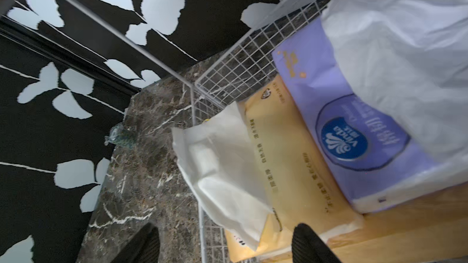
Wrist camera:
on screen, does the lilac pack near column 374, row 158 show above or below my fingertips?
above
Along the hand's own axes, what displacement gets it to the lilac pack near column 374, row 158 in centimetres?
right: 8.1, up: 2.1 and forward: 2.5
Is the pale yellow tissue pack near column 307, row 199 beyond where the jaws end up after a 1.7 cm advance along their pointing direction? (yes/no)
yes
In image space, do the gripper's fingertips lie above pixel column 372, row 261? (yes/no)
yes
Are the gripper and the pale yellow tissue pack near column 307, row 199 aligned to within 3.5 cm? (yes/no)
no
